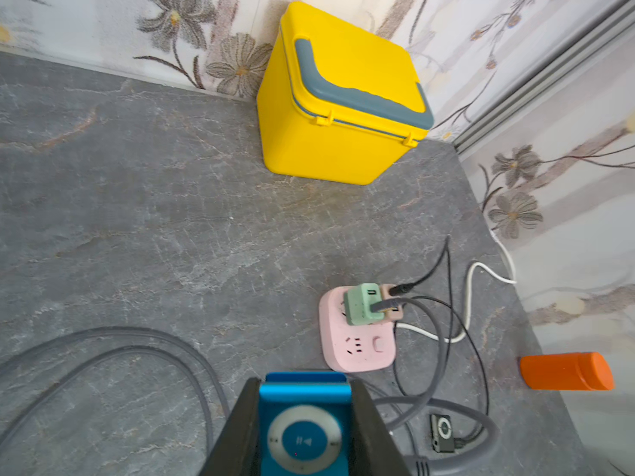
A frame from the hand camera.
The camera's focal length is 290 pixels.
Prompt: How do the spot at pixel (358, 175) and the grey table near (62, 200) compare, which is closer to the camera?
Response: the grey table near (62, 200)

